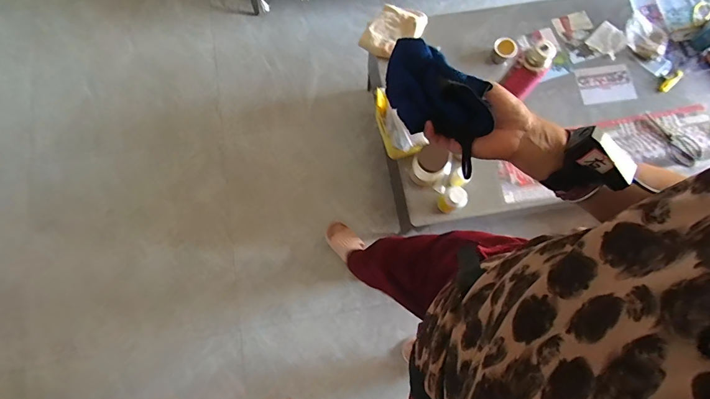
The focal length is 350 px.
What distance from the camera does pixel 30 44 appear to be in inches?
64.93

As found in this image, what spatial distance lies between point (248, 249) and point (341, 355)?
0.56 metres

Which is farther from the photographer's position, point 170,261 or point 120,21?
point 120,21

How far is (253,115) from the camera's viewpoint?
1.58m

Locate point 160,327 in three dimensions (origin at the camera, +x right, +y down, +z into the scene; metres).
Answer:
(-0.731, 0.482, 1.321)

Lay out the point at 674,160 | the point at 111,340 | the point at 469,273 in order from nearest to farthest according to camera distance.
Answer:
the point at 469,273
the point at 674,160
the point at 111,340

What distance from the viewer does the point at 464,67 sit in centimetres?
118.8

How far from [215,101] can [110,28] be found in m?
0.69

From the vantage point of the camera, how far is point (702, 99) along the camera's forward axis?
112.4 centimetres

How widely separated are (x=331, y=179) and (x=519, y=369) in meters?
1.32

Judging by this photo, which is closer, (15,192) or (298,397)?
(298,397)

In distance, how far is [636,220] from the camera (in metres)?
0.25

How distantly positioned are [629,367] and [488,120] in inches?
10.03

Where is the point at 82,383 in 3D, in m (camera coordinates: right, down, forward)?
(-1.022, 0.690, 1.323)

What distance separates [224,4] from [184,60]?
0.39m

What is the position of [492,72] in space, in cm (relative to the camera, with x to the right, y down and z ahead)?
(46.6, -43.1, 119.3)

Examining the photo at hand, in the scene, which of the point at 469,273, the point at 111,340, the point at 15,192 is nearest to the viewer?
the point at 469,273

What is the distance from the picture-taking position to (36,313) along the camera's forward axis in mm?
1382

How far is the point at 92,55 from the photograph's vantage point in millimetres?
1653

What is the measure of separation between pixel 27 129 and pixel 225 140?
91.0 centimetres

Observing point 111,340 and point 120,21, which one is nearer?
point 111,340

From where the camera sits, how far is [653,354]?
0.19 metres

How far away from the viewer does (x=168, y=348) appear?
4.322 ft
